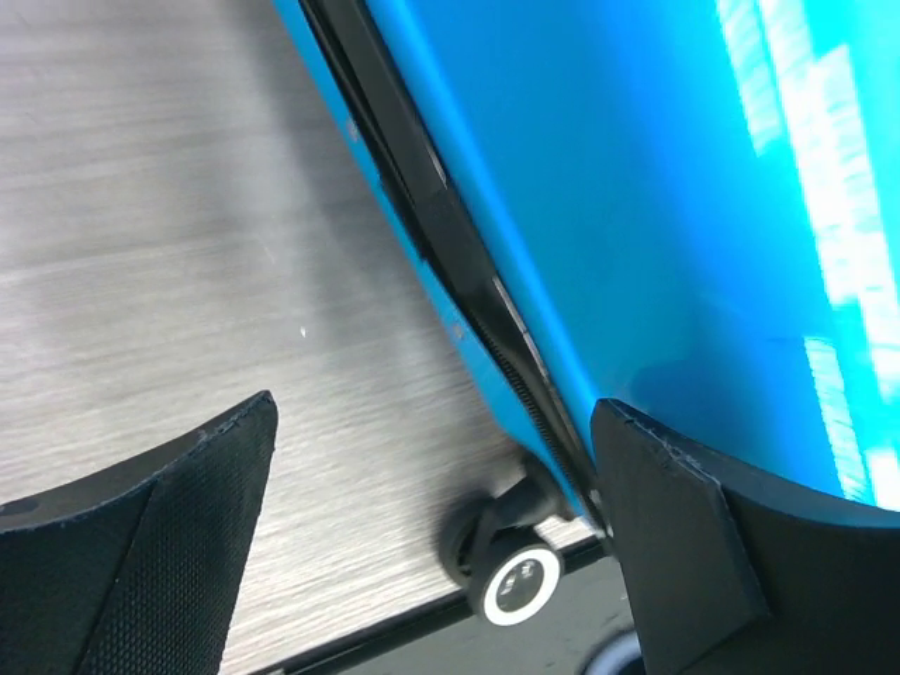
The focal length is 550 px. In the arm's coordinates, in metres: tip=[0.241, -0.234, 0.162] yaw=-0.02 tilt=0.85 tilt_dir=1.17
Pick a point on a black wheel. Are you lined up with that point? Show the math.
Black wheel: pixel (513, 580)
Spot straight below the gripper: (330, 349)
Error right in the picture ≈ 0.082 m
Error up in the picture ≈ -0.120 m
Picture right, in the arm's axes = (cos(yaw), sin(yaw)) = (cos(-0.02), sin(-0.02)) = (1.000, -0.020)
Picture up, in the arm's axes = (-sin(yaw), cos(yaw)) = (0.020, 1.000)
Move = error right × picture right + error up × picture up = 0.082 × (1.000, -0.020) + (-0.120) × (0.020, 1.000) = (0.080, -0.122) m
Target = tip + move = (0.241, -0.234) + (0.080, -0.122) = (0.321, -0.356) m
Length of the move = √(0.080² + (-0.122)²) = 0.146 m
Lined up (within 0.02 m)? 0.146 ≥ 0.02, so no
